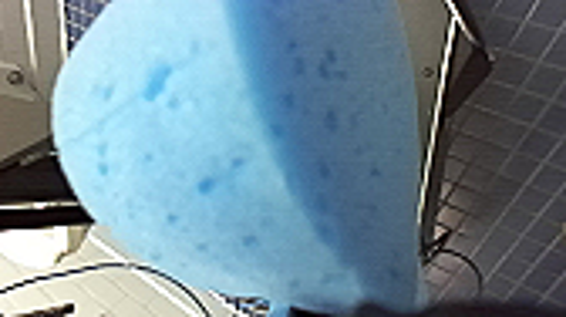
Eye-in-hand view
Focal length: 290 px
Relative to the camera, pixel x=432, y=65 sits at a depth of twelve inches.
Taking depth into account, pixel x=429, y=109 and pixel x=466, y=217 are nineteen inches apart.
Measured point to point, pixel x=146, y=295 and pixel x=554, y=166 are fifty inches apart.
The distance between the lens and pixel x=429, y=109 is thirteen inches.
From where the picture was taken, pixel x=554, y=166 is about twenty-two inches away.
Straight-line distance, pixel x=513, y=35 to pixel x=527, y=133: seven inches.
